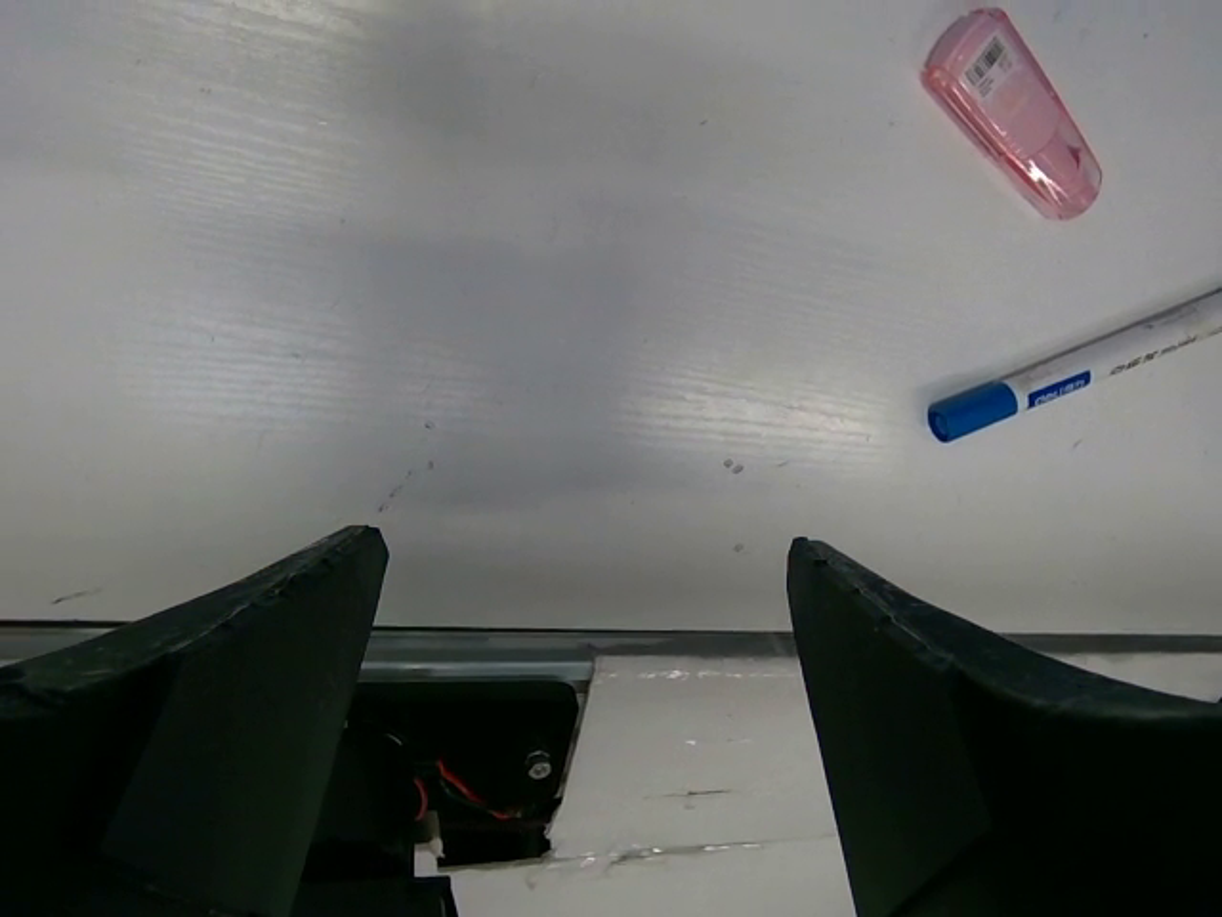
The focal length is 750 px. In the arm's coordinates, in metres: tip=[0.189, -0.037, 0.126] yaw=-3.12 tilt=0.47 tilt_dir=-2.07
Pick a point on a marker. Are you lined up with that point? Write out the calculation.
Marker: at (1152, 339)
Going straight down, the gripper lands at: (508, 354)
Gap right in the picture ≈ 0.257 m
Gap up in the picture ≈ -0.008 m
Picture right, in the arm's axes = (cos(yaw), sin(yaw)) = (cos(-3.12), sin(-3.12)) = (-1.000, -0.022)
Picture up, in the arm's axes = (-sin(yaw), cos(yaw)) = (0.022, -1.000)
Move = gap right * picture right + gap up * picture up = 0.257 * (-1.000, -0.022) + (-0.008) * (0.022, -1.000) = (-0.257, 0.002) m
Target = tip + move = (0.189, -0.037) + (-0.257, 0.002) = (-0.068, -0.035) m
Length of the move = sqrt((-0.257)^2 + 0.002^2) = 0.257 m
Lined up (within 0.02 m)? 0.257 >= 0.02, so no
